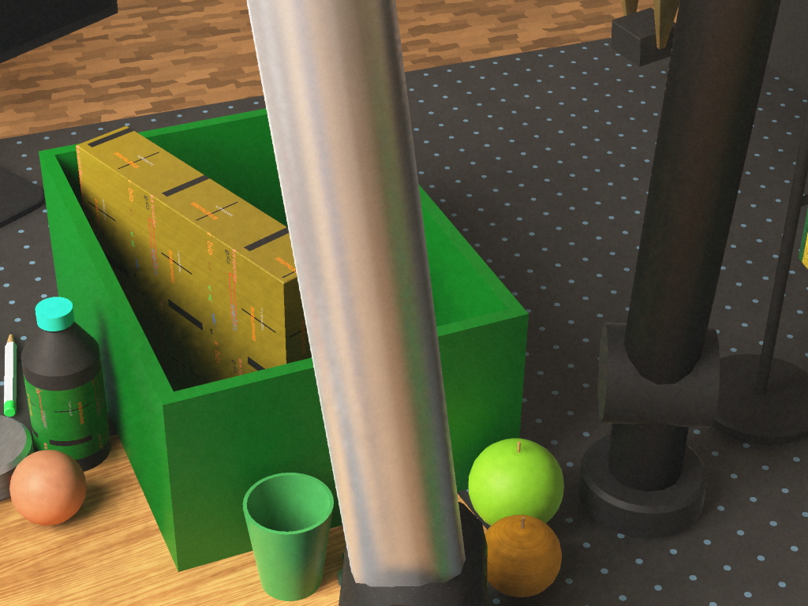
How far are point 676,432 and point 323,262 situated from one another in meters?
0.46

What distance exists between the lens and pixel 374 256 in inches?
35.15

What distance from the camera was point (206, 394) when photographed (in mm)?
1161

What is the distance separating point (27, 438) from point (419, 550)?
44.7 centimetres

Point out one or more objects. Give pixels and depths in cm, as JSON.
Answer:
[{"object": "ball", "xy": [47, 487], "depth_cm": 125.2}, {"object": "bottle", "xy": [65, 387], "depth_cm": 128.8}]

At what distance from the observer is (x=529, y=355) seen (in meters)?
1.49

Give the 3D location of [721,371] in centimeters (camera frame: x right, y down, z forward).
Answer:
(29.2, 6.3, 145.1)

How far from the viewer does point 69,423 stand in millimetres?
1310

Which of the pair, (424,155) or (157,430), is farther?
(424,155)

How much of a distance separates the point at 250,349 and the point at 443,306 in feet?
0.60

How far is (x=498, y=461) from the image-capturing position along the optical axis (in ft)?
4.13

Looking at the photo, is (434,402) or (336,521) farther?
(336,521)

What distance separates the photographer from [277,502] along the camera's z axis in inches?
48.50

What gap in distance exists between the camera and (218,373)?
1373 mm

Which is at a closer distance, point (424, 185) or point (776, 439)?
point (776, 439)

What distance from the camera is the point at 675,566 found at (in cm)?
126.3

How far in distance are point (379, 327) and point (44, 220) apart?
841 mm

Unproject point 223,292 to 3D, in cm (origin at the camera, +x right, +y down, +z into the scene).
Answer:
(-15.0, -0.9, 131.0)
